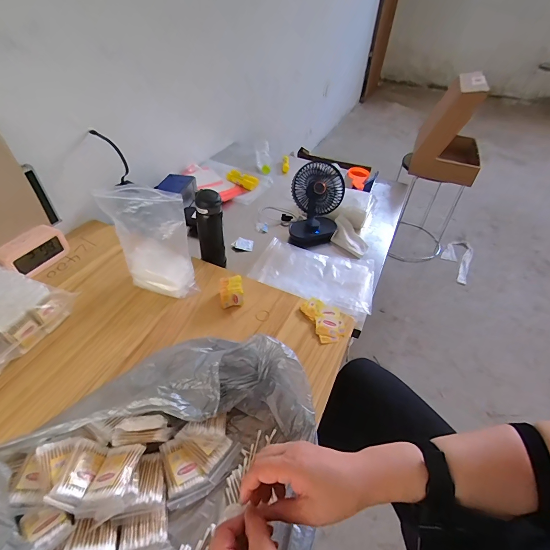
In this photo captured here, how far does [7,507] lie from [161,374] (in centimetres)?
23.4

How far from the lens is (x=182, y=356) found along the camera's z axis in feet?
1.697

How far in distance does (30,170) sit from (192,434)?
0.665m

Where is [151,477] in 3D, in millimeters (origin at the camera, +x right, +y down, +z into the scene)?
(-176, 289, 455)

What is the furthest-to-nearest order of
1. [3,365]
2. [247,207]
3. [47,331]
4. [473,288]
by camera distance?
[473,288], [247,207], [47,331], [3,365]

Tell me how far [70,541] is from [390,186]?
52.09 inches

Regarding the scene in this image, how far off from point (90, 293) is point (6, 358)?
0.199 m

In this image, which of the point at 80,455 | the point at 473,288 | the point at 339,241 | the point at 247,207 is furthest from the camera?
the point at 473,288

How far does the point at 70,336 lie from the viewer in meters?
0.647

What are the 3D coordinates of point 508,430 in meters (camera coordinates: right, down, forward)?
(0.263, 0.175, 0.358)

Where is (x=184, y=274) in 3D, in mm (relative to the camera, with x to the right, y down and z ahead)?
(-202, -1, 709)

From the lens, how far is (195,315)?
2.273ft

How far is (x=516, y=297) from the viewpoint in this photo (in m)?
1.544

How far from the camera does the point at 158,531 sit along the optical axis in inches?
15.89

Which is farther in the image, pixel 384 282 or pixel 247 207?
pixel 384 282

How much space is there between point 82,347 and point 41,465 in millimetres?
238

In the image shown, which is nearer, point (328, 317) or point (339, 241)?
point (328, 317)

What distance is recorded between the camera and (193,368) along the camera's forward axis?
0.479 m

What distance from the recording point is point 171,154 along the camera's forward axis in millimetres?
1322

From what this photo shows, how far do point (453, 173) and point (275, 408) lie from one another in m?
1.290

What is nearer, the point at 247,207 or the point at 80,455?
the point at 80,455

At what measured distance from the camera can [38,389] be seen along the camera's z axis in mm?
572

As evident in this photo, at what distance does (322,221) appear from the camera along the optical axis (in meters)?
1.018
